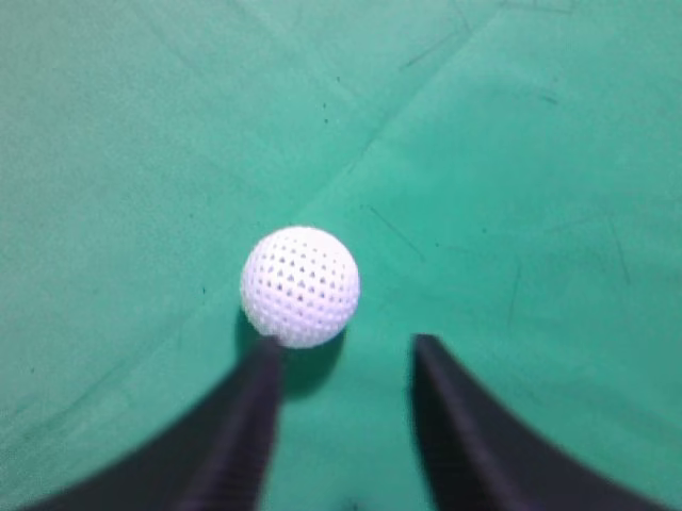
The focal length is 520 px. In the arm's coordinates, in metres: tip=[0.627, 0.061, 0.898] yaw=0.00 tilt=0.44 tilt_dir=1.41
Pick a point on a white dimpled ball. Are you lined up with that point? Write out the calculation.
White dimpled ball: at (299, 276)
Going straight down, the gripper lands at: (332, 335)
Error right in the picture: about -0.012 m
Error up in the picture: about 0.022 m
Picture right, in the arm's axes = (cos(yaw), sin(yaw)) = (cos(0.00), sin(0.00)) = (1.000, 0.000)
Picture up, in the arm's axes = (-sin(yaw), cos(yaw)) = (0.000, 1.000)
Move = error right * picture right + error up * picture up = -0.012 * (1.000, 0.000) + 0.022 * (0.000, 1.000) = (-0.012, 0.022) m
New position = tip + move = (0.627, 0.061) + (-0.012, 0.022) = (0.615, 0.083) m
Length of the move = sqrt((-0.012)^2 + 0.022^2) = 0.025 m
Lined up (within 0.02 m)? 0.025 >= 0.02, so no
